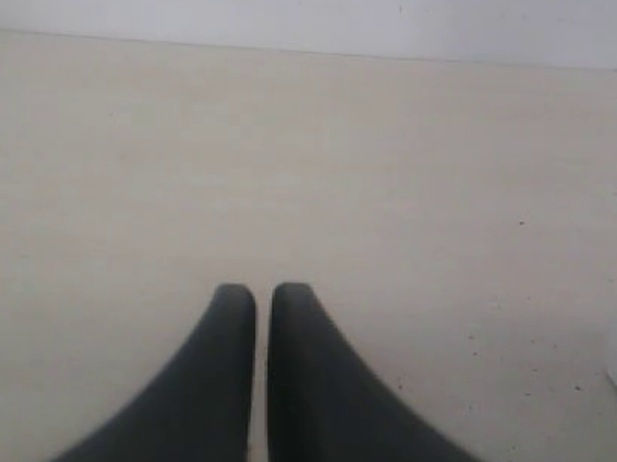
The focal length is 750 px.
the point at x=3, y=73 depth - 61.3 cm
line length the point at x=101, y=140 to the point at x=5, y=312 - 18.1 cm
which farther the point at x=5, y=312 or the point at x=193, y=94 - The point at x=193, y=94
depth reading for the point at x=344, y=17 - 67.5 cm
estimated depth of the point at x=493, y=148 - 58.7 cm
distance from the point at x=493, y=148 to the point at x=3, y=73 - 40.7 cm
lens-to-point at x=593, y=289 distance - 46.2 cm
